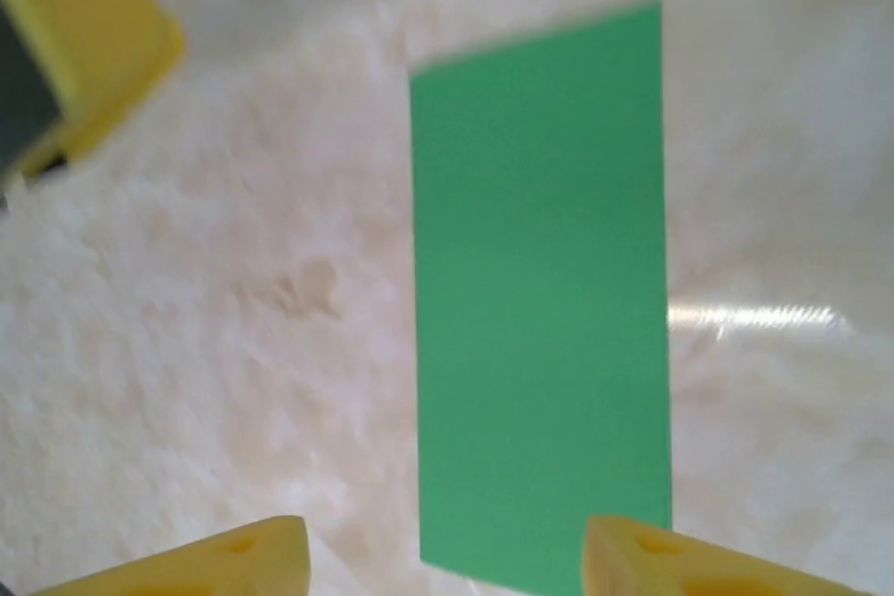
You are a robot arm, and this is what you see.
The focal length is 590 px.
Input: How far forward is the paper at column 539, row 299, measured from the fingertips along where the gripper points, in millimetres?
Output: 115 mm
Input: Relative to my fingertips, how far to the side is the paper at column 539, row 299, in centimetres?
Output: right 3.2 cm
